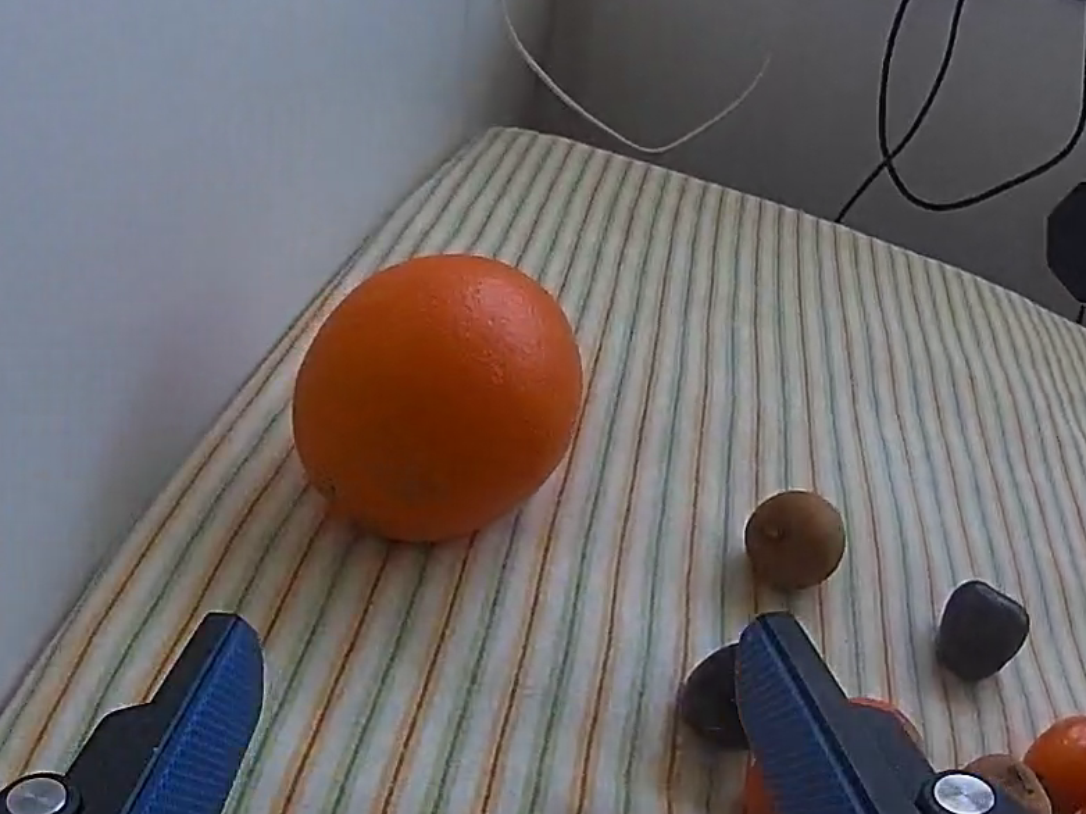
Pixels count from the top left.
the large orange located at <435, 392>_width: 7 cm
d(the large orange located at <435, 392>, the small brown round fruit located at <797, 536>): 10 cm
the smaller orange fruit located at <1075, 756> z distance from camera: 15 cm
